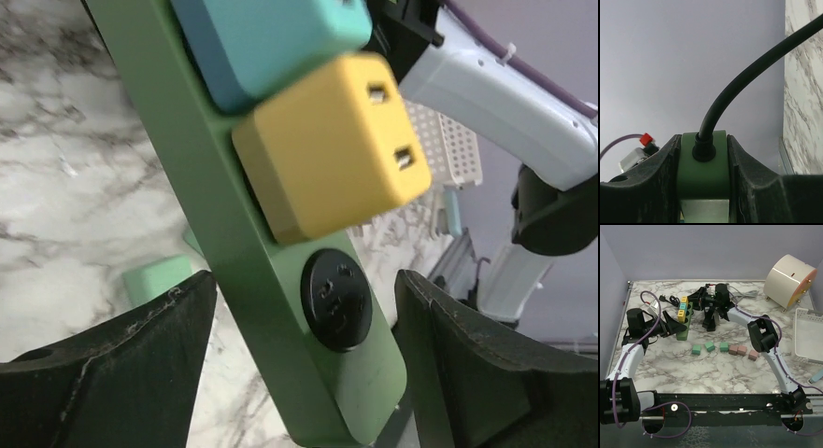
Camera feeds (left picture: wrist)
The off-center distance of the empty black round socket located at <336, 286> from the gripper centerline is 0.010 m to the right.
